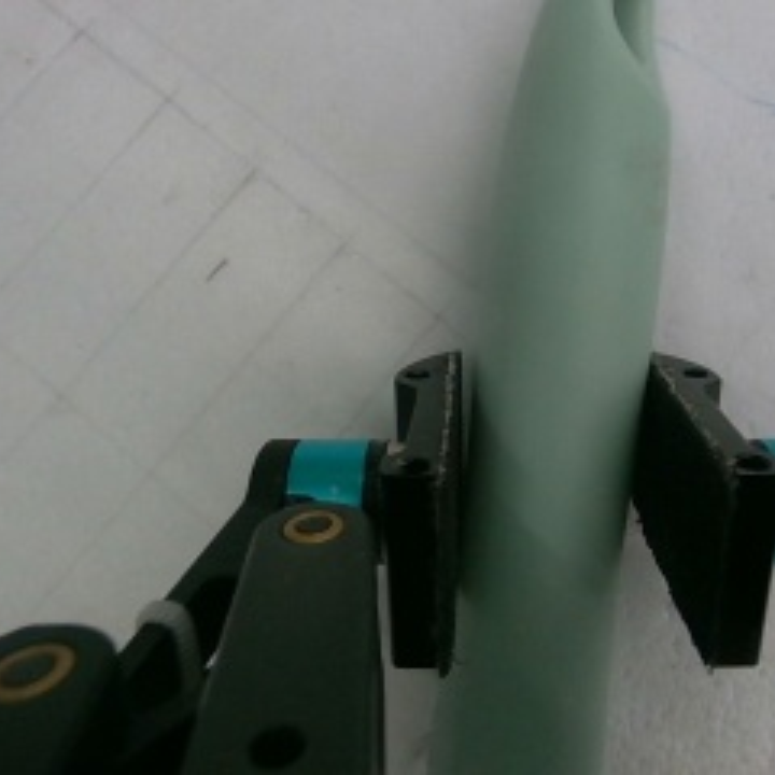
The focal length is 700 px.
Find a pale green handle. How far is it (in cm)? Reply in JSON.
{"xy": [569, 282], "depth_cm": 7.9}
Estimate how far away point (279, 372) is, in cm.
11.1
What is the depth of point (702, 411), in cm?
7.8
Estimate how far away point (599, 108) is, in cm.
7.8
